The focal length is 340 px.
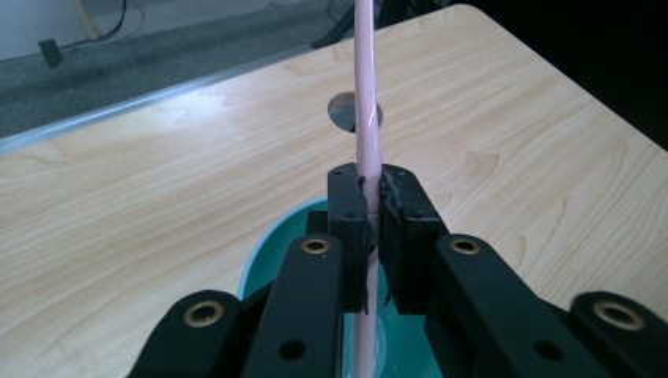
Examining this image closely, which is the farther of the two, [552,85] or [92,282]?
[552,85]

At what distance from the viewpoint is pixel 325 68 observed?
32.8 centimetres

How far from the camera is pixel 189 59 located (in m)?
1.174

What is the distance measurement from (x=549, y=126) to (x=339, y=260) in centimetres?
35.7

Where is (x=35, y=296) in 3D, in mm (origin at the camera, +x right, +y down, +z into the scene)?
(-165, 59, 188)

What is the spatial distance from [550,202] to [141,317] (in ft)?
1.036

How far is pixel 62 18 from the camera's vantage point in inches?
41.18

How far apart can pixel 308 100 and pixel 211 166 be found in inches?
4.13

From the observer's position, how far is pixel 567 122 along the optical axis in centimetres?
35.2

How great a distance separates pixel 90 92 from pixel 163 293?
3.601 feet

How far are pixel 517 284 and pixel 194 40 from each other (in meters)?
1.401

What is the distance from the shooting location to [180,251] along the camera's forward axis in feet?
0.702

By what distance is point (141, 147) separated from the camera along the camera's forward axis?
24.9 centimetres

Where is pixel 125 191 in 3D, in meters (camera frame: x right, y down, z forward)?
(-0.141, 0.001, 0.229)

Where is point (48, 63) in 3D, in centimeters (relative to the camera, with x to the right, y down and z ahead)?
(-88.7, -38.9, 105.2)

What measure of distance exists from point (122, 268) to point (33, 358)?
2.18 inches

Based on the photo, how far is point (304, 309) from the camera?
0.057m

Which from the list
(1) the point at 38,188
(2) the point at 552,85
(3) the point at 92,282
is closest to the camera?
(3) the point at 92,282

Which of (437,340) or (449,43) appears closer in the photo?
(437,340)

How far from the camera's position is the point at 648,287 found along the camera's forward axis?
26.1cm

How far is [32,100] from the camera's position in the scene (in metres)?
0.974

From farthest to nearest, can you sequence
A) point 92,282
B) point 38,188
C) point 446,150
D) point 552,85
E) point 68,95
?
point 68,95
point 552,85
point 446,150
point 38,188
point 92,282

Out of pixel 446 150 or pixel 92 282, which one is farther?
pixel 446 150
